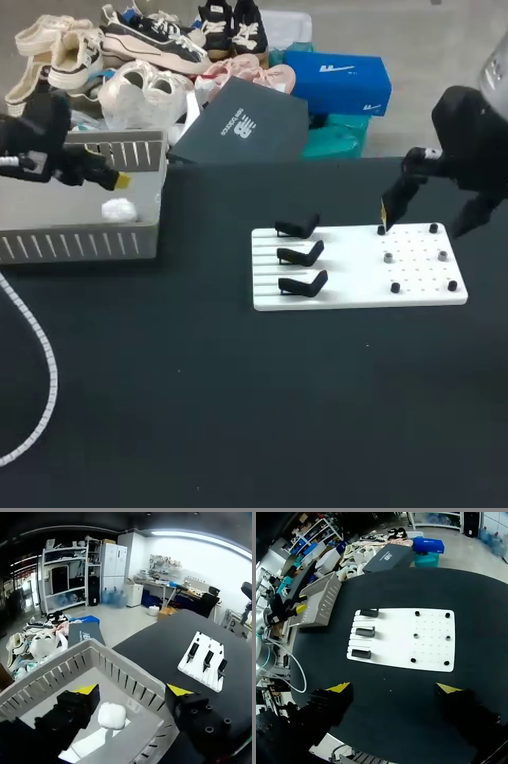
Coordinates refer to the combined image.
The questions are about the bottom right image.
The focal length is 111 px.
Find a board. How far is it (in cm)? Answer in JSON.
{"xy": [402, 638], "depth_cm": 28.1}
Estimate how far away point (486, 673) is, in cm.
20.5
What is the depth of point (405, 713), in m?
0.246
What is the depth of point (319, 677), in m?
0.351
